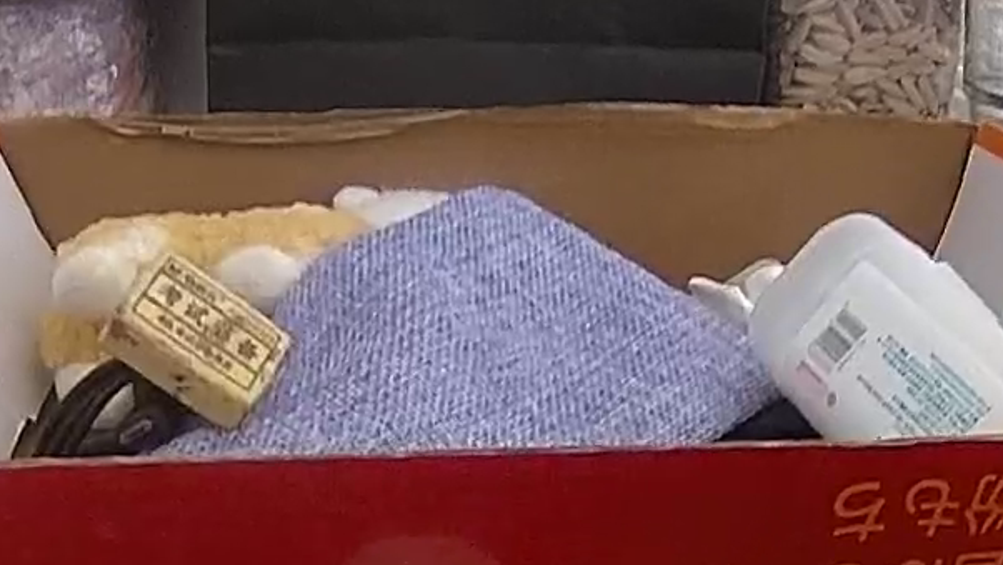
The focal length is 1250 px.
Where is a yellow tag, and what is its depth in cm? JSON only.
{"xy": [215, 350], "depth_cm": 23.0}
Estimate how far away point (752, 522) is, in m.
0.176
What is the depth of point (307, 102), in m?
0.539
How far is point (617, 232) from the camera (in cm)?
39.1
